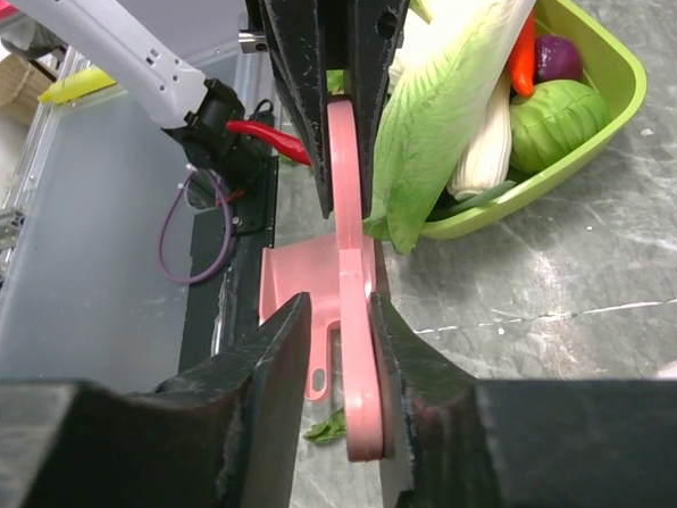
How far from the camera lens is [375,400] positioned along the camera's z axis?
10.9cm

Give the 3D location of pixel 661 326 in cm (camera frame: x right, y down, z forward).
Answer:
(28.1, 6.3, 37.4)

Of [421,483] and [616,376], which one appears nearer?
[421,483]

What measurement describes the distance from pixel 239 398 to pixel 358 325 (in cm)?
6.2

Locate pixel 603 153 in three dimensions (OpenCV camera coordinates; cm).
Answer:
(27.8, -10.5, 45.3)

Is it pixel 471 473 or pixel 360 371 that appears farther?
pixel 360 371

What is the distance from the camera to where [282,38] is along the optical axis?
162mm

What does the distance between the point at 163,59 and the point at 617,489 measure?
0.523m

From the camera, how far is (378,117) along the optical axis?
0.184m

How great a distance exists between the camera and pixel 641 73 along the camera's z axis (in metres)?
0.388

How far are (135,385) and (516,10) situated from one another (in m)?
0.583

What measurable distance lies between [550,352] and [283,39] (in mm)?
362

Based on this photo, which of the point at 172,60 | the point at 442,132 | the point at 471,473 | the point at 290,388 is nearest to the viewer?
the point at 471,473

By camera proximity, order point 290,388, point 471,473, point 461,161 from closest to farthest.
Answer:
point 471,473
point 290,388
point 461,161

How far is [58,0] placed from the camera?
1.271 ft

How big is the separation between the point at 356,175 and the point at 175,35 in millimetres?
776

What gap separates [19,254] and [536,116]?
0.826 m

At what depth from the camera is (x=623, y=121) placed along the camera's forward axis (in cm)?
37.6

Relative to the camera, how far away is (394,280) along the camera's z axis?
0.488 metres

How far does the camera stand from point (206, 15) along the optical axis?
744 mm

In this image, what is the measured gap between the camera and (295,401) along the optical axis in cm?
12.3

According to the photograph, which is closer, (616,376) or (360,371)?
(360,371)

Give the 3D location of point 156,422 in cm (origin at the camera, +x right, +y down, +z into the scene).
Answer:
(-1.9, 1.7, 4.6)
